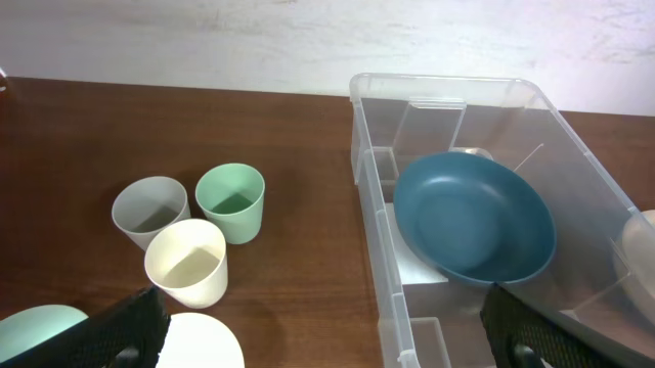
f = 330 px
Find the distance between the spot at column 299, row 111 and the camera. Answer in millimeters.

Close to 609 millimeters.

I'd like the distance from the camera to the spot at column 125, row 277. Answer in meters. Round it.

0.39 meters, roughly.

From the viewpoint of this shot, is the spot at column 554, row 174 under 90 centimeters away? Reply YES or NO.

YES

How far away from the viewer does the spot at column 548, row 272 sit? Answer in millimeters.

Depth: 436 millimeters.

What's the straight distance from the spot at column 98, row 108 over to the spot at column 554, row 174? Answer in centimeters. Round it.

Looks like 72 centimeters.

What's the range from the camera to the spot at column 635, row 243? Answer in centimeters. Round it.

It's about 34 centimeters away.

